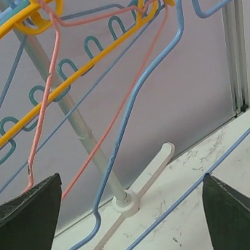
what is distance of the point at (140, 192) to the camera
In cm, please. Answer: 64.8
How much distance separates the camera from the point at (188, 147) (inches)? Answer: 30.5
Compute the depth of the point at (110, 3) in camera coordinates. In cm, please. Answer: 51.4
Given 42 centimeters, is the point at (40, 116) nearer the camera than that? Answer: yes
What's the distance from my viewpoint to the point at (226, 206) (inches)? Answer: 4.3
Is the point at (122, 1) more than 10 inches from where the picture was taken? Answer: yes
